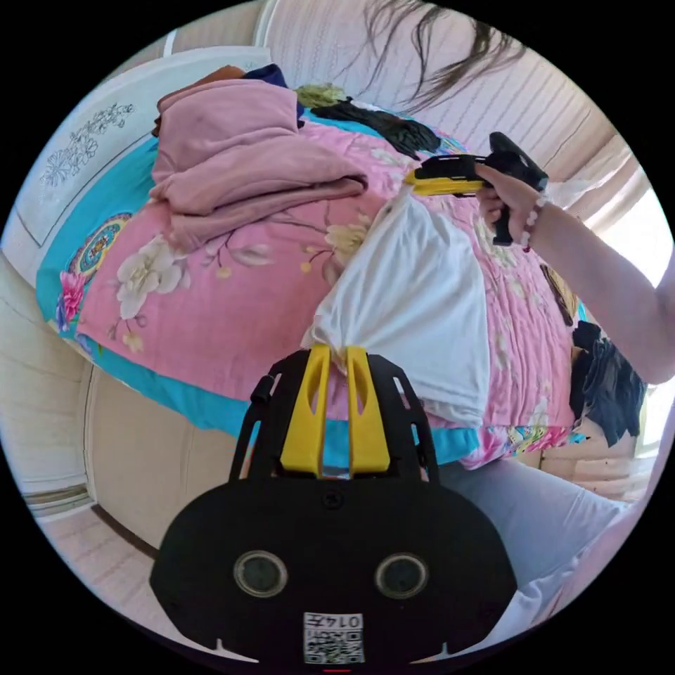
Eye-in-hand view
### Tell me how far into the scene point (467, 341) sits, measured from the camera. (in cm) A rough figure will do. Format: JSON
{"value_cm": 28}

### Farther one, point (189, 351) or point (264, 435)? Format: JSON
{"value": "point (189, 351)"}

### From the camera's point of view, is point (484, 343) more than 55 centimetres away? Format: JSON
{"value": false}

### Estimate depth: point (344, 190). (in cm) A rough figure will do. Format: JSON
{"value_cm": 33}

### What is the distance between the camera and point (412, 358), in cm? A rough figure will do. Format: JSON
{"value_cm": 25}

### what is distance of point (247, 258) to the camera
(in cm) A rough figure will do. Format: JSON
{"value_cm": 26}

